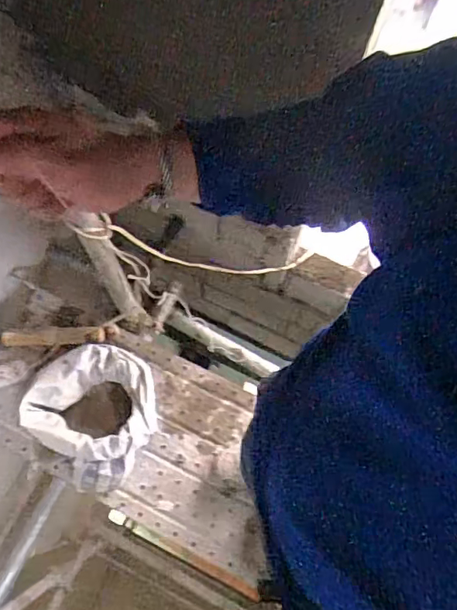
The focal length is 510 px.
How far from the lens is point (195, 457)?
4.426 feet

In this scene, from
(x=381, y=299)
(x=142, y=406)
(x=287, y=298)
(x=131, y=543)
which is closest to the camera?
(x=381, y=299)

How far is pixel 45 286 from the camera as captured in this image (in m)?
1.493

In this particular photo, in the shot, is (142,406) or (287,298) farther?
(287,298)

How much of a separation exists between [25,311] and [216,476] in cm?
70.5

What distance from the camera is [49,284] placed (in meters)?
1.501

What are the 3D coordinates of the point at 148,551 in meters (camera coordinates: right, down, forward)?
(-0.379, 1.163, 2.439)

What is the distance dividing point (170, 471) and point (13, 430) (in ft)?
1.437

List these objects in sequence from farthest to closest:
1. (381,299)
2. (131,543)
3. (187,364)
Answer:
(131,543), (187,364), (381,299)

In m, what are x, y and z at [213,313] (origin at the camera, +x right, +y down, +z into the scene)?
(-0.064, 0.034, 2.152)

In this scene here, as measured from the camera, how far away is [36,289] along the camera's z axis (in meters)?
1.467

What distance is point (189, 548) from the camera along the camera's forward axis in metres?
1.278

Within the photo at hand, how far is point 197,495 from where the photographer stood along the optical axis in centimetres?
132.3

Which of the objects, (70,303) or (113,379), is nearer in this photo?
(113,379)

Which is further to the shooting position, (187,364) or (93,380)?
(187,364)

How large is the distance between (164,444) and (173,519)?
0.183m

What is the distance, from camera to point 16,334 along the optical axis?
56.08 inches

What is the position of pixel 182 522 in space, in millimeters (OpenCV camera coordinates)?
(-116, 547, 1299)

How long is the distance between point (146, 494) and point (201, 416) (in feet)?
0.785

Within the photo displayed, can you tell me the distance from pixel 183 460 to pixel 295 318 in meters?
0.869

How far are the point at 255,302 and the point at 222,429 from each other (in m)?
0.716

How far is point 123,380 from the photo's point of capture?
1.299 m

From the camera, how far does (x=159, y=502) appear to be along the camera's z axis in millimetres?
1314
